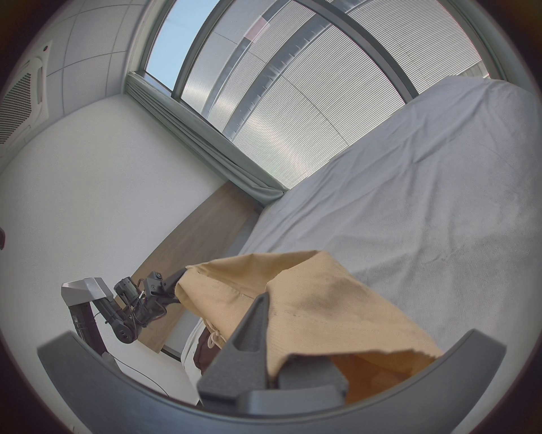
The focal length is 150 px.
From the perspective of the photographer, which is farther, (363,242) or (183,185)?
(183,185)

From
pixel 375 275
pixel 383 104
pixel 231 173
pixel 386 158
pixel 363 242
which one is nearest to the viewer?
pixel 375 275

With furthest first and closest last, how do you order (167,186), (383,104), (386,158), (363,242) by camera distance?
(167,186) → (383,104) → (386,158) → (363,242)

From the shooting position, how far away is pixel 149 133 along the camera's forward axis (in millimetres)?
1120

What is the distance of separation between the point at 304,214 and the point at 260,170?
76.1 cm

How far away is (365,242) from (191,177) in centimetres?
142.3

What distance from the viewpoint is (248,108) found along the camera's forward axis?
3.480ft

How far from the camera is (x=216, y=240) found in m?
1.096

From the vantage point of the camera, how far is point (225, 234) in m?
1.173

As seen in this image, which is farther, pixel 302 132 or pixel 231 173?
pixel 231 173

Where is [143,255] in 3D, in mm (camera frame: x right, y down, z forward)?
(-827, 250, 752)

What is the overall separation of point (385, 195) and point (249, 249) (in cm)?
80.4

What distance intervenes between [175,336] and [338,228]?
1044 millimetres

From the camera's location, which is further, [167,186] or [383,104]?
[167,186]

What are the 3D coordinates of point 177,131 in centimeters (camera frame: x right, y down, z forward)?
(-94.1, -86.8, 120.5)

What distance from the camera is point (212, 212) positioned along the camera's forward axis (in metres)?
1.190

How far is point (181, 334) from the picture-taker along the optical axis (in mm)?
642

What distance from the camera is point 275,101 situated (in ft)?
3.189

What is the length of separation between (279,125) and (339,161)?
0.587 metres

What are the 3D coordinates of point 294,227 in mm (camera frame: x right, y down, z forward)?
(114, 46, 683)

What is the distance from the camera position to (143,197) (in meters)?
0.904

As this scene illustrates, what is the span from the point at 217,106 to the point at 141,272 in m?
1.460

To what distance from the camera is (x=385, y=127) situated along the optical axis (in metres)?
0.614
